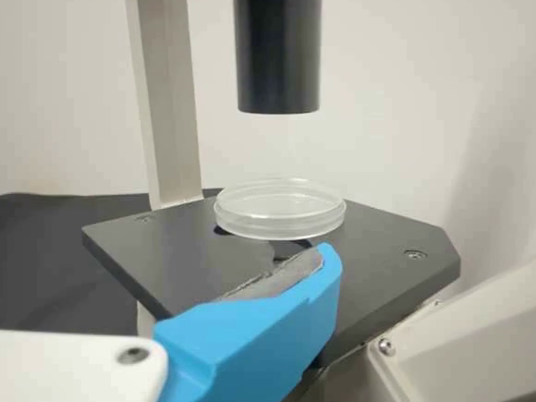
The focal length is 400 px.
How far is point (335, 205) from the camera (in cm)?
24.5
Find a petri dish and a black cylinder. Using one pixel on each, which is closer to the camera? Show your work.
Petri dish: pixel (279, 208), depth ≈ 24.4 cm
Black cylinder: pixel (277, 18), depth ≈ 19.7 cm
Compare the depths: 19.7 < 24.4
Answer: black cylinder
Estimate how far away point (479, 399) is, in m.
0.137
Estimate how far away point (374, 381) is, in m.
0.162
